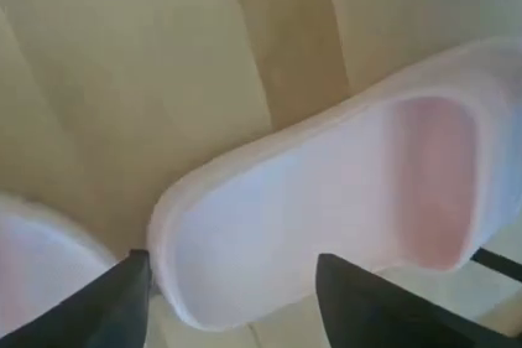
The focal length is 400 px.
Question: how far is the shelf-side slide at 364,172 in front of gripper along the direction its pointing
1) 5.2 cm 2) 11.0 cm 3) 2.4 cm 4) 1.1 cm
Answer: 2)

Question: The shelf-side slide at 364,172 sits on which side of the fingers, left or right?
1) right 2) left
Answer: 1)

